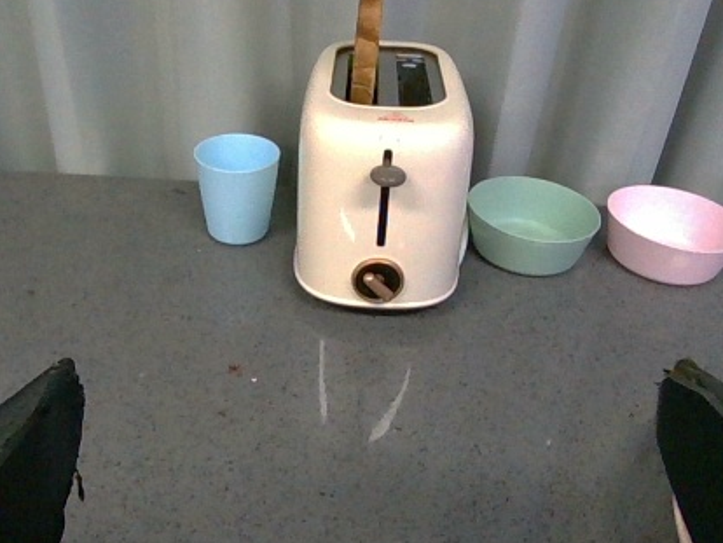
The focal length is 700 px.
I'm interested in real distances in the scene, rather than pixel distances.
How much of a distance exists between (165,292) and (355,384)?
18.7 cm

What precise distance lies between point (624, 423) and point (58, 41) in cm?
59.4

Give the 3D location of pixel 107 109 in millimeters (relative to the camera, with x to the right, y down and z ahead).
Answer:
(-270, -173, 715)

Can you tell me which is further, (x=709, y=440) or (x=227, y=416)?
(x=227, y=416)

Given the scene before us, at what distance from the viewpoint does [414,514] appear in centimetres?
41.7

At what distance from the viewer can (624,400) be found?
0.51 metres

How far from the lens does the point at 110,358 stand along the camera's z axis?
504 millimetres

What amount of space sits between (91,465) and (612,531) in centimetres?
31.2

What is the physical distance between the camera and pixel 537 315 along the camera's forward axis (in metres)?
0.59

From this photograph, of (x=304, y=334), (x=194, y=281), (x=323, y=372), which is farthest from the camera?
(x=194, y=281)

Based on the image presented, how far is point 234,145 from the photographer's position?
0.66 meters

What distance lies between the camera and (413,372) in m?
0.52

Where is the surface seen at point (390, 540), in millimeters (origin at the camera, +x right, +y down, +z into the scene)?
(15, 150, 400)

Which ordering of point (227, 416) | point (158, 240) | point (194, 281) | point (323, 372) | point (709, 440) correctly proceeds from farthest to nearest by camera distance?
point (158, 240) → point (194, 281) → point (323, 372) → point (227, 416) → point (709, 440)

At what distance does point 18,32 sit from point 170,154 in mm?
196

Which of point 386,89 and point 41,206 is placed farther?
point 41,206

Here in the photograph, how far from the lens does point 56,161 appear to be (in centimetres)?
74.3

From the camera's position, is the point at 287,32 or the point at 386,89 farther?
the point at 287,32

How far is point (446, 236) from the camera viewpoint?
0.53 meters

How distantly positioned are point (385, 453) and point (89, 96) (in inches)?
19.17

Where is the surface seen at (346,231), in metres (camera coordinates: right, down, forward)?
(-0.012, -0.030, 0.518)

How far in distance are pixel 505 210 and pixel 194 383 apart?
0.37 m

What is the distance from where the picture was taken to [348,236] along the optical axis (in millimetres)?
519
